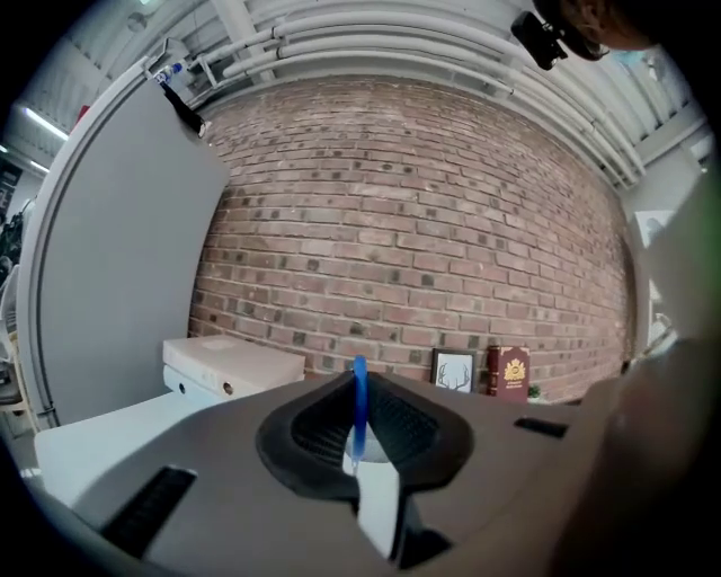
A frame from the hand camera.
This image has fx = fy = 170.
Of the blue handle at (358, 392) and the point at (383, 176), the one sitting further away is the point at (383, 176).
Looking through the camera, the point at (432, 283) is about 51 cm away.
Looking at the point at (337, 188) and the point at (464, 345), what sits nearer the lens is the point at (464, 345).
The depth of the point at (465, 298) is 50 cm.
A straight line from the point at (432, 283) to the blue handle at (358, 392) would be 48 cm long.
